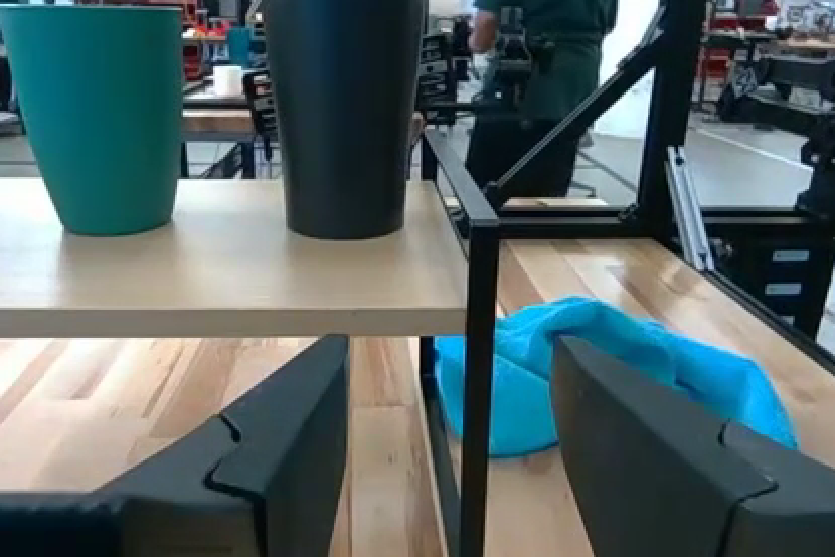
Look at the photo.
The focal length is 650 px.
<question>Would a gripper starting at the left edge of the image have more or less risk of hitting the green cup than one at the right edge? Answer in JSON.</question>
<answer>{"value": "more"}</answer>
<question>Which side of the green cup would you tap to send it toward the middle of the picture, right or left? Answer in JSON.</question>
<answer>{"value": "left"}</answer>
